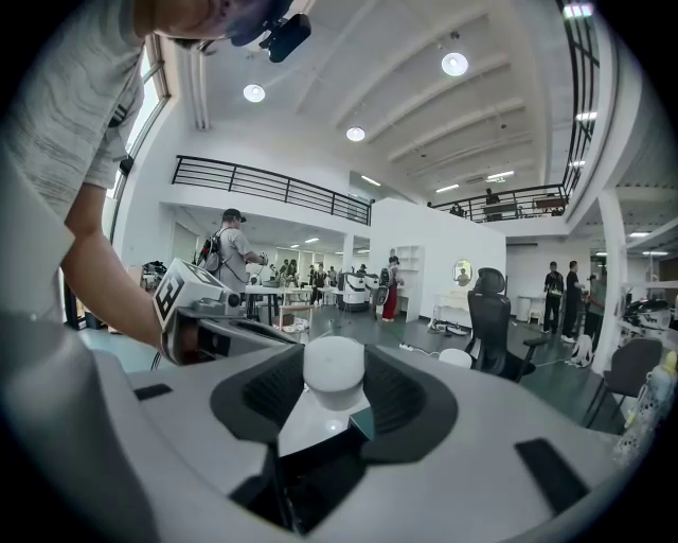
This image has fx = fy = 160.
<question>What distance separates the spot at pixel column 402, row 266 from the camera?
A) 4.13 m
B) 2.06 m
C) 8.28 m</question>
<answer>A)</answer>
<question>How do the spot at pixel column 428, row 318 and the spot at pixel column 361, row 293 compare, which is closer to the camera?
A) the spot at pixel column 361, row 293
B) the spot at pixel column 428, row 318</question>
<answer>B)</answer>
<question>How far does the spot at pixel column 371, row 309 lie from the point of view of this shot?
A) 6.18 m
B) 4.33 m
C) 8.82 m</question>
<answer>B)</answer>
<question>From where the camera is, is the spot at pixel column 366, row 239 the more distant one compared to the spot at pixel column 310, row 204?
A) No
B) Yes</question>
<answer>B)</answer>
